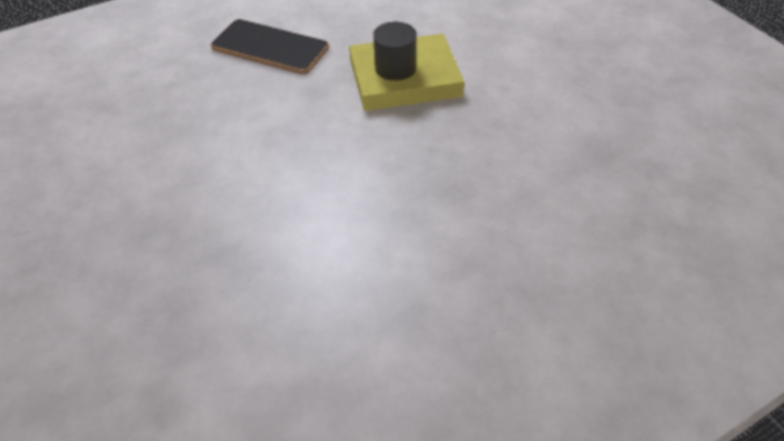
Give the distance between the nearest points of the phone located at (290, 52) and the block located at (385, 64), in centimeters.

Approximately 3.4 cm.

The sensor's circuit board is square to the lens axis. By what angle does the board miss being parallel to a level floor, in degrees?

Approximately 41°.

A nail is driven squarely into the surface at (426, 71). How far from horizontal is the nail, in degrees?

Approximately 90°.

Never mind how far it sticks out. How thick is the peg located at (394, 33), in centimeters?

Approximately 5.1 cm.

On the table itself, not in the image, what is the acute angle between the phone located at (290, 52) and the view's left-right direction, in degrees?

Approximately 24°.

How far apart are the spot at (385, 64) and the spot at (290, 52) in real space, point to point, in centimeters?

Approximately 14.8 cm.

